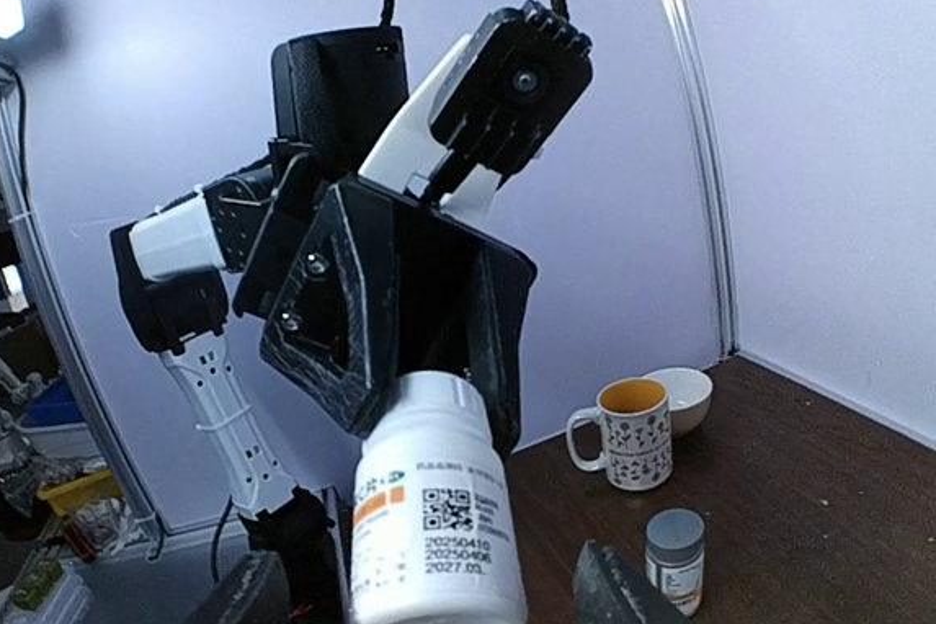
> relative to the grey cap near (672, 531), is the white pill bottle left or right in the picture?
Left.
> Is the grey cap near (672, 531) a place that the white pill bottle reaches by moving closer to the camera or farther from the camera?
Farther.
